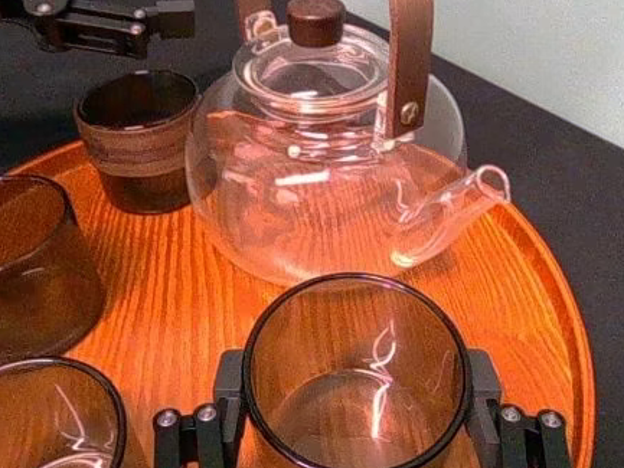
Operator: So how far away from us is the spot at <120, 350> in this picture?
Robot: It's 26.3 cm away.
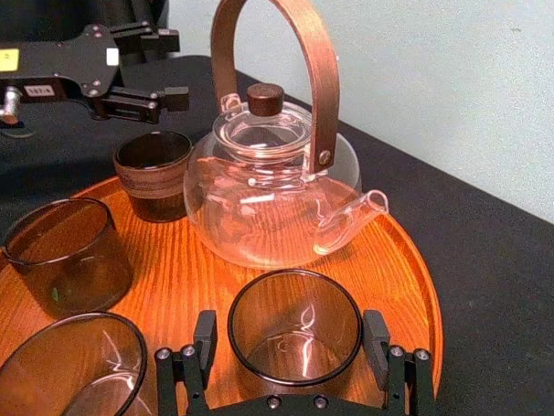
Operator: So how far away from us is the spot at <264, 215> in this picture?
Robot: It's 24.6 cm away.
